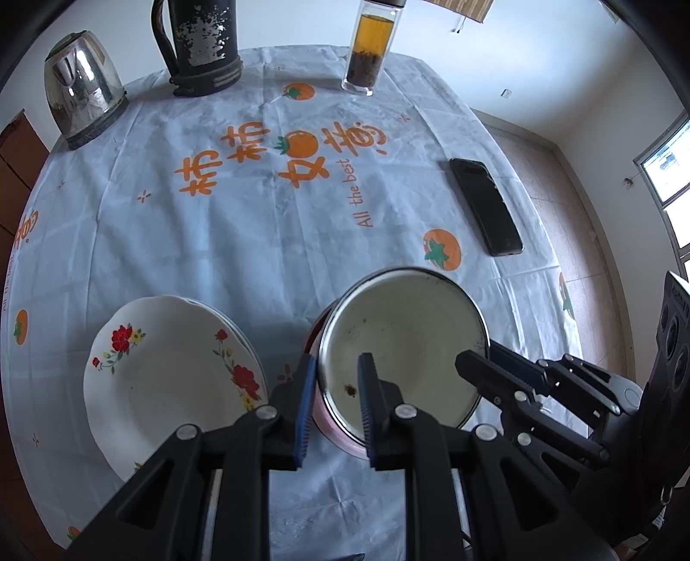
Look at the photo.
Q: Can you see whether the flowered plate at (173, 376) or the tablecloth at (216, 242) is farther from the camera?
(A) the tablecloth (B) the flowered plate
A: A
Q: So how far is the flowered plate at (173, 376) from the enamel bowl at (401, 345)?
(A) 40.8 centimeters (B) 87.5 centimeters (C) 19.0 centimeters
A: C
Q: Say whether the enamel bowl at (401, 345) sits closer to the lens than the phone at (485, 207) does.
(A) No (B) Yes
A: B
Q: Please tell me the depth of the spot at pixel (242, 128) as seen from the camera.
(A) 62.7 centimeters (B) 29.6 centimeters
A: B
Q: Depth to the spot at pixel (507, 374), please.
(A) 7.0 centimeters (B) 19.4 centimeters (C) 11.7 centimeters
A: C
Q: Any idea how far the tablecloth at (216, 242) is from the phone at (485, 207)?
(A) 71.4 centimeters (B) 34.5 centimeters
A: B
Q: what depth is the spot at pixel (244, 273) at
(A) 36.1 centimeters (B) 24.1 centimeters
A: B
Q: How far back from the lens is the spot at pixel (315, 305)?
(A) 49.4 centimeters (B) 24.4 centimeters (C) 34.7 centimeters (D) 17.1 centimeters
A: B
